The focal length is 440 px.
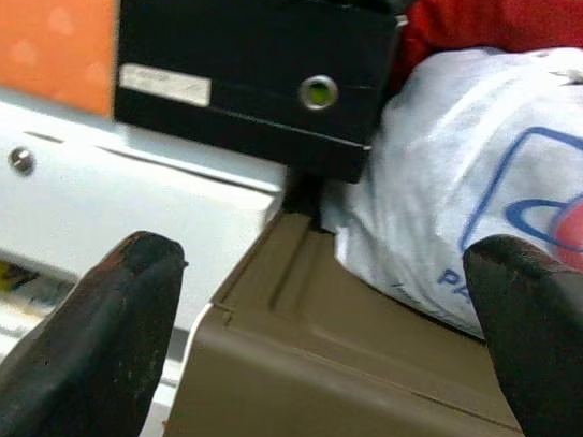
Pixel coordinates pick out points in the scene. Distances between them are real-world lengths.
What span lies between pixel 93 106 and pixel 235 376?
236 millimetres

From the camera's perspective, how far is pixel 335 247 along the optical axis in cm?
40.0

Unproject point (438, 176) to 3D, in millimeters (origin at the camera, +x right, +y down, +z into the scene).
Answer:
(112, -32, 333)

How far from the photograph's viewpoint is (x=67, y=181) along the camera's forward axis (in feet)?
1.176

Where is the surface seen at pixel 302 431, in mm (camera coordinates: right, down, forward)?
(6, 115, 234)

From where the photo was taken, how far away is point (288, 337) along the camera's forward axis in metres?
0.257

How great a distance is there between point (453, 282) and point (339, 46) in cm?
18.6

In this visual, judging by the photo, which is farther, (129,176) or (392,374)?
(129,176)

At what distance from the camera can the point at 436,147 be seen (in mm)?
344

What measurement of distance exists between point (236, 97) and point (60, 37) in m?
0.136

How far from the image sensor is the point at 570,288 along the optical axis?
71mm

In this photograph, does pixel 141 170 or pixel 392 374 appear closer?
pixel 392 374

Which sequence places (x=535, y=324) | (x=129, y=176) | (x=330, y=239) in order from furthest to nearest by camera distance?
1. (x=330, y=239)
2. (x=129, y=176)
3. (x=535, y=324)

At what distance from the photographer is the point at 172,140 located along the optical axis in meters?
0.353

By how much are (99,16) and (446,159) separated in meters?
0.273

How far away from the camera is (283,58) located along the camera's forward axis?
0.305 m

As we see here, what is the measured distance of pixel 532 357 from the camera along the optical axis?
0.075 metres

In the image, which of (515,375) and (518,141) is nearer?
(515,375)

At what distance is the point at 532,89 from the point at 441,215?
12.6 centimetres

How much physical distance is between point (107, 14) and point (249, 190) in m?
0.161

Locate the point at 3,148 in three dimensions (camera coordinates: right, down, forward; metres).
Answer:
(-0.234, -0.057, 0.355)

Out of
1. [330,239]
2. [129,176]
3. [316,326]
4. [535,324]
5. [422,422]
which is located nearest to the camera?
[535,324]

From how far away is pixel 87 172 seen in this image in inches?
13.86
